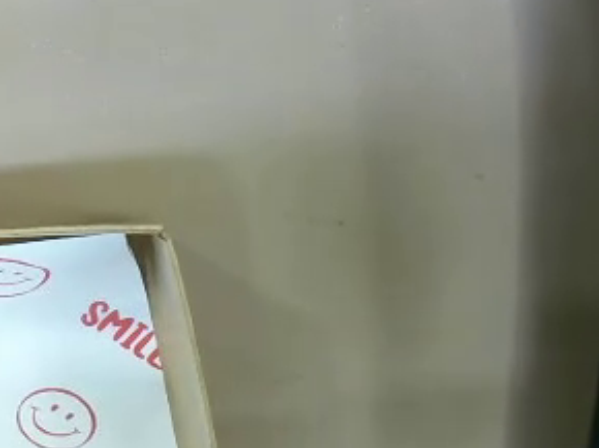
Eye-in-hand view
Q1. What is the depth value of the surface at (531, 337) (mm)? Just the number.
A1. 160

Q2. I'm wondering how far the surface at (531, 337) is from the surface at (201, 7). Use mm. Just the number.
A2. 98

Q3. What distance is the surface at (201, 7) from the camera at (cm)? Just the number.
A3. 13.0

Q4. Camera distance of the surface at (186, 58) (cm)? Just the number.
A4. 13.3

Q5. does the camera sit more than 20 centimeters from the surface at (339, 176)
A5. No

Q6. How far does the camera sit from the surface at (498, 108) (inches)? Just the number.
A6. 5.6

